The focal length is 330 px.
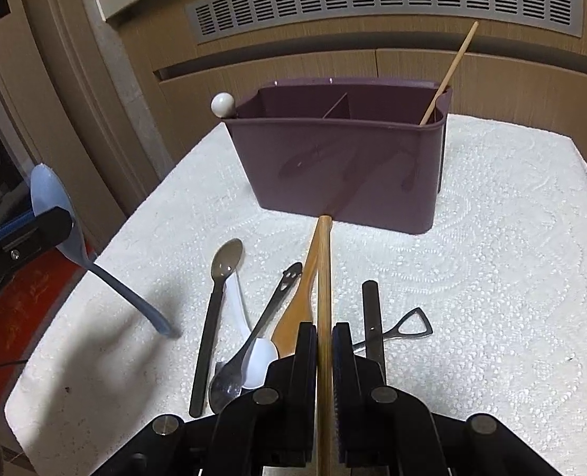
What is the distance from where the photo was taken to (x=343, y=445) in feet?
0.21

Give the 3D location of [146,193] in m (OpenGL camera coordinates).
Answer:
(-0.335, 0.102, -0.680)

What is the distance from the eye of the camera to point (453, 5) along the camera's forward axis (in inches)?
11.60

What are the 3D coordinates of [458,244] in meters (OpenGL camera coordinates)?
(0.137, -0.005, -0.247)

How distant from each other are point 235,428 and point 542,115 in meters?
0.50

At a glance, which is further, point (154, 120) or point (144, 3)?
point (154, 120)

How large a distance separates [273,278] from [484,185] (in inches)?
8.99

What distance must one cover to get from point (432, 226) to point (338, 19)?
1.050ft

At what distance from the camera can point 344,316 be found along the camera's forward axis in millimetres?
227

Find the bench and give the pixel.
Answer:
[510,285]

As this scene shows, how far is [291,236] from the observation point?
0.30 metres

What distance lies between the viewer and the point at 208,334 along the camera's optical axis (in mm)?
239

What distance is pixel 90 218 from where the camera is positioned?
0.64m

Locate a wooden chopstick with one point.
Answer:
[324,290]

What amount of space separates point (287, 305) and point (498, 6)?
1.398 ft

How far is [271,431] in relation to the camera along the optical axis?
0.07 m

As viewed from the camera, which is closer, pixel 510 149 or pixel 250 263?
pixel 250 263

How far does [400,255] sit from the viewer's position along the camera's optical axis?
25.4cm
